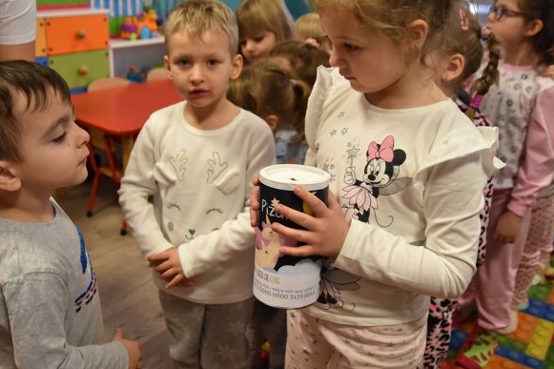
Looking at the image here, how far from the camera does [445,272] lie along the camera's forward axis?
0.89 metres

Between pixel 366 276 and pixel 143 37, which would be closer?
pixel 366 276

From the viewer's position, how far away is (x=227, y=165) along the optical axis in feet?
4.17

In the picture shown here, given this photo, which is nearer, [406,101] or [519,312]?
[406,101]

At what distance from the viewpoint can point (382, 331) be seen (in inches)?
40.2

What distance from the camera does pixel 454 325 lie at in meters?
2.14

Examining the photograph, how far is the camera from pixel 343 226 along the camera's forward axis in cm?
88

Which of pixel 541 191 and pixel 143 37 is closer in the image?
pixel 541 191

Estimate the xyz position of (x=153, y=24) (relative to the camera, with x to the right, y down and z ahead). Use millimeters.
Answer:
(-980, -1266, 3970)

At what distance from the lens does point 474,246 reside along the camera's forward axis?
912 mm

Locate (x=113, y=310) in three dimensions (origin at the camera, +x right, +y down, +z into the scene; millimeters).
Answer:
(-695, 535, 2171)

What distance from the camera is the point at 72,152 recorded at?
923 mm

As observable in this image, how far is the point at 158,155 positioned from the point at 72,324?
496 mm

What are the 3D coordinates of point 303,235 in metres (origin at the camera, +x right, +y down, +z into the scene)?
(0.04, 0.08, 0.82)

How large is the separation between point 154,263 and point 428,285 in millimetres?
710

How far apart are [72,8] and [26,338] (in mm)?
2936

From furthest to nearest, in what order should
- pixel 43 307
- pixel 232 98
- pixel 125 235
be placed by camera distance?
pixel 125 235 > pixel 232 98 > pixel 43 307

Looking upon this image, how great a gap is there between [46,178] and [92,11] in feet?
9.06

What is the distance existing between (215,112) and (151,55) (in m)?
3.23

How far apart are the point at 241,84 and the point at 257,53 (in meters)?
0.56

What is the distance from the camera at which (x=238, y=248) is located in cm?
124

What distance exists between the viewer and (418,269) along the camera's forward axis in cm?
89

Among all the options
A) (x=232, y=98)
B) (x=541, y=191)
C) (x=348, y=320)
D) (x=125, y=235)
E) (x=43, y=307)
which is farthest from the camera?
(x=125, y=235)
